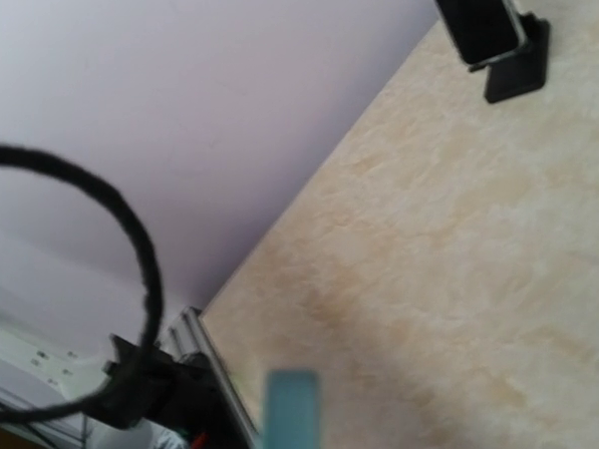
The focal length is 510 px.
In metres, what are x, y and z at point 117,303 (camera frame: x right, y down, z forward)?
(-0.263, 0.114, 0.713)

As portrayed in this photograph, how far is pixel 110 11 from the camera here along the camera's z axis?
59.1 cm

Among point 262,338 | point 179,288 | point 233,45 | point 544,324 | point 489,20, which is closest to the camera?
point 544,324

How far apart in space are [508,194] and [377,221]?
0.507ft

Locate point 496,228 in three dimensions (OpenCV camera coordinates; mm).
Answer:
(172, 3, 432)

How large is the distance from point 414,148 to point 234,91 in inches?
10.40

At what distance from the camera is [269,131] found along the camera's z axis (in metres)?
0.728

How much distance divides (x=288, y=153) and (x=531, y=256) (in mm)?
433

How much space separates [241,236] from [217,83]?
22.6 centimetres

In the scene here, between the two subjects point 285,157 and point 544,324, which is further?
point 285,157

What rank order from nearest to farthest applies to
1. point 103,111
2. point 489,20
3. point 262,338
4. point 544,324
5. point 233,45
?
1. point 544,324
2. point 489,20
3. point 262,338
4. point 103,111
5. point 233,45

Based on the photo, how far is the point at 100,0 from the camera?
582 mm

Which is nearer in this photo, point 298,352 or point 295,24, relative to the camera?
point 298,352

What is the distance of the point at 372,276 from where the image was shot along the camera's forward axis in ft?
1.676

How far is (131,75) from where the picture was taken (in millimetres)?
627

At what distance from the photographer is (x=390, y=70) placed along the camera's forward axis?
777mm

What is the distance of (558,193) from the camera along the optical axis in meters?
0.403

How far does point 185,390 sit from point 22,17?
48.1 centimetres

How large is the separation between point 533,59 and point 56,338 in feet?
1.813

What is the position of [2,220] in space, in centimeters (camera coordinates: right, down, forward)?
(-38.9, -0.5, 61.1)

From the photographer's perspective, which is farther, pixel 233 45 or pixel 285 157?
pixel 285 157

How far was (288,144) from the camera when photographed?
29.38 inches

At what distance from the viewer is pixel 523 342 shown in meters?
0.351
